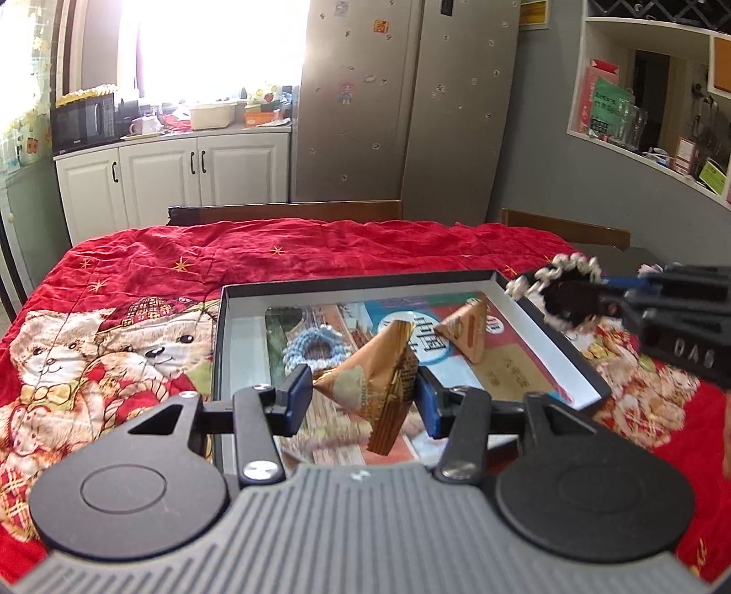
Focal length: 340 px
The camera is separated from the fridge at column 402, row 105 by 1202 millimetres.
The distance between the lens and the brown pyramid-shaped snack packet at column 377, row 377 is 139 millimetres.
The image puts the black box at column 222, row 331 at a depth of 280 millimetres.
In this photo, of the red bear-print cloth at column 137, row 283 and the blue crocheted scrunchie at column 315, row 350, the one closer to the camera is the blue crocheted scrunchie.
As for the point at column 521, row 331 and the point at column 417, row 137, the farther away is the point at column 417, row 137.
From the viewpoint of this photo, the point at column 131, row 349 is 279 millimetres away.
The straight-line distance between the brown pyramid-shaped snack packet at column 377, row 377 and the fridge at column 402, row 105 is 1321 millimetres.
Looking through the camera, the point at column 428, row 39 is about 1055 millimetres away.
